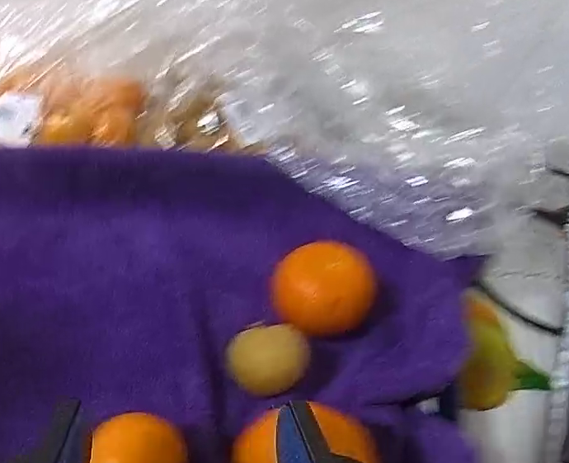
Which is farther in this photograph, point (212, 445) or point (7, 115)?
point (7, 115)

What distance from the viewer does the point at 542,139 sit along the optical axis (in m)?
0.222

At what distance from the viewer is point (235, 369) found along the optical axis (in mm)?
179

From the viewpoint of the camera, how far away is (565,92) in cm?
34.4

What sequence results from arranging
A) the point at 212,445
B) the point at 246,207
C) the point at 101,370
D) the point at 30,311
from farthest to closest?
the point at 246,207 → the point at 30,311 → the point at 101,370 → the point at 212,445

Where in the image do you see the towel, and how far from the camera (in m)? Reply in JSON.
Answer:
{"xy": [92, 234], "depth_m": 0.253}

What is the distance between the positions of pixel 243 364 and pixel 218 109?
16.7 cm

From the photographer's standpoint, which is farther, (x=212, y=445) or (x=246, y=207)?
(x=246, y=207)

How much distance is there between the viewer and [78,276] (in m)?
0.228

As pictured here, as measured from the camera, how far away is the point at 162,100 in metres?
0.316

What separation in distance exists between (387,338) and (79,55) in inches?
11.37

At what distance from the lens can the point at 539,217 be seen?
0.919 feet

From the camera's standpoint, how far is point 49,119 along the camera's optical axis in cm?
30.5

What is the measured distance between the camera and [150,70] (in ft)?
1.096

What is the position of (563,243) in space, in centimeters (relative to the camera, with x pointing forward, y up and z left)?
(26.7, -0.3, -16.6)

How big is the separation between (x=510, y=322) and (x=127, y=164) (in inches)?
8.25

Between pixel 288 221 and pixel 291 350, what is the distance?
0.279 feet

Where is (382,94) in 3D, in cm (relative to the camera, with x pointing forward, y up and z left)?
(25.9, 7.2, -5.3)
